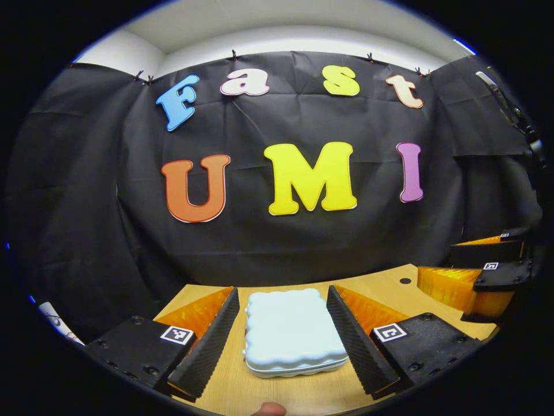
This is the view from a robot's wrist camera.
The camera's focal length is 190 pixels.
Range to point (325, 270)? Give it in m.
about 0.670 metres
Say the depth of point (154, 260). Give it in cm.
about 68.0 centimetres
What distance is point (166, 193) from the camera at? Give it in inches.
about 26.5 inches
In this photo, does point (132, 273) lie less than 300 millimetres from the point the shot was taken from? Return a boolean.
false
